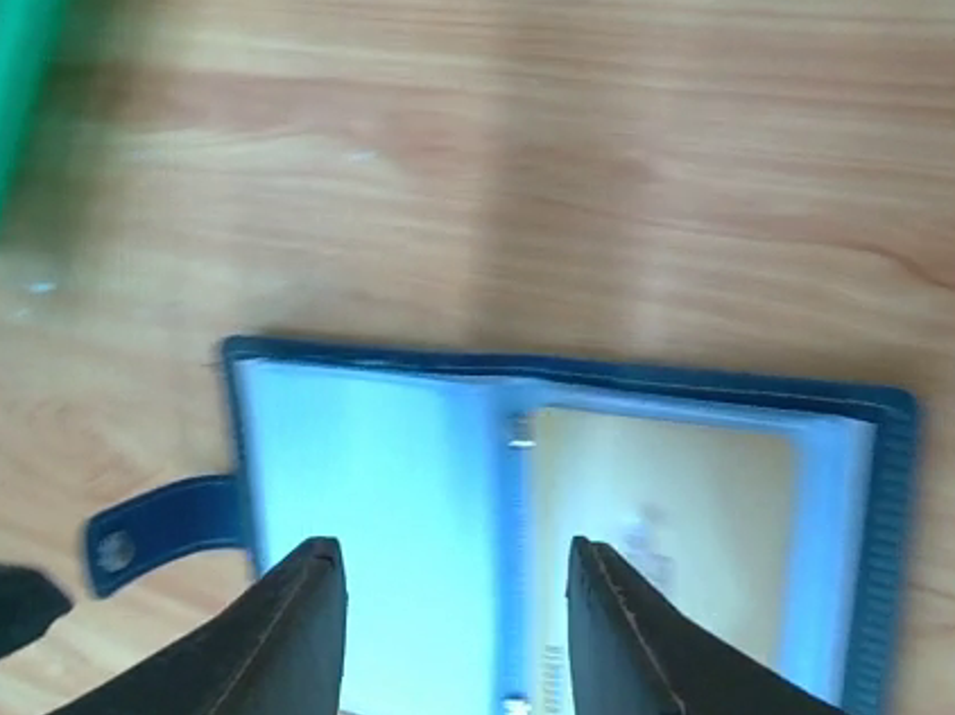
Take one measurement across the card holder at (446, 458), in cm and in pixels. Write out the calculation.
Real size ≈ 18.1 cm
Edge pixels: (90, 524), (899, 597)
Size in the image = √((899 − 90)² + (597 − 524)²) = 812 px
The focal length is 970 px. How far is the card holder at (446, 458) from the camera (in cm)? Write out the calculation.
Depth = focal length × real size ÷ size in the image = 970 × 18.1 ÷ 812 = 21.6 cm
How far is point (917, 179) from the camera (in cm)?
16.8
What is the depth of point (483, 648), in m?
0.229
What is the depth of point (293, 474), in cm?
23.4
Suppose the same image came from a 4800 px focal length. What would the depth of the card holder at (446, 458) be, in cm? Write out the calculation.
Depth = focal length × real size ÷ size in the image = 4800 × 18.1 ÷ 812 = 107.0 cm
